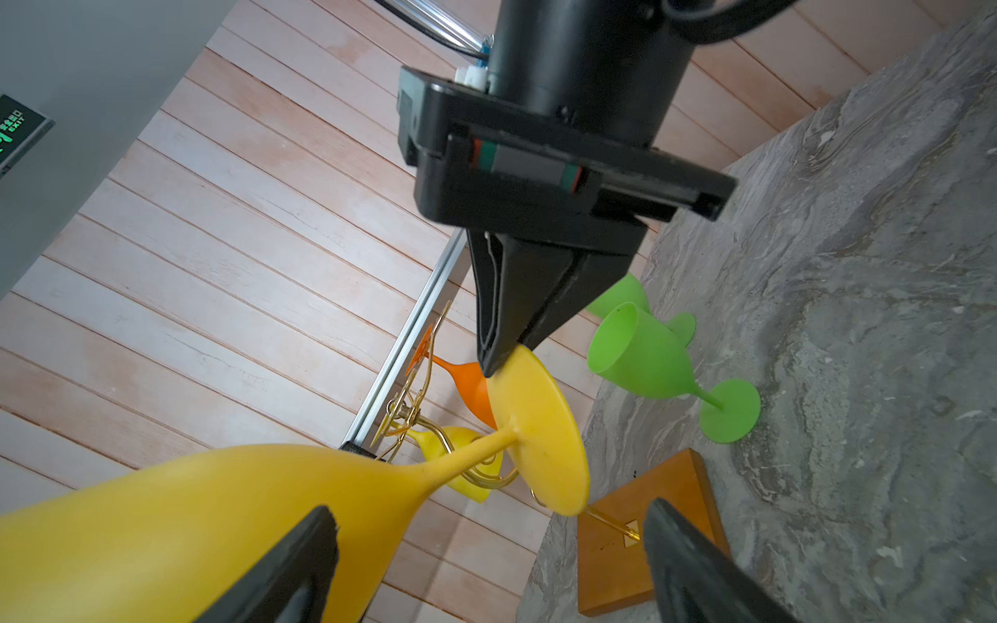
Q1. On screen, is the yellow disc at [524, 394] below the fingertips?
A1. No.

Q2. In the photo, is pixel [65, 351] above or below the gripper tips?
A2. Pixel [65, 351] appears above the gripper tips in the photo.

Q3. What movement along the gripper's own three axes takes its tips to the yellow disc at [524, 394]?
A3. 14 millimetres right, then 1 millimetre up, then 47 millimetres forward.

